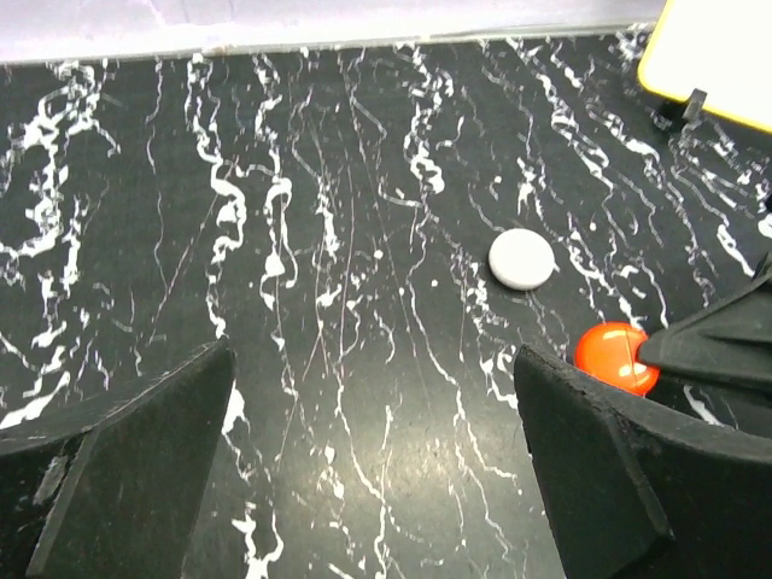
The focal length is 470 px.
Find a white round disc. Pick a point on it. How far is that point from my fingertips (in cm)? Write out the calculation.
Where the fingertips would meet: at (371, 353), depth ≈ 14.9 cm
White round disc: at (521, 258), depth ≈ 35.9 cm
Ahead = object depth − fingertip depth = 35.9 − 14.9 = 21.0 cm
Right of the fingertips ≈ 11.2 cm
Down from the fingertips ≈ -4.5 cm
Distance = √(ahead² + right² + down²) = √(21.0² + 11.2² + (-4.5)²) = 24.2 cm
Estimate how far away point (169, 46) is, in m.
0.460
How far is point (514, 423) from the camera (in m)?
0.316
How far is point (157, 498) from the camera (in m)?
0.100
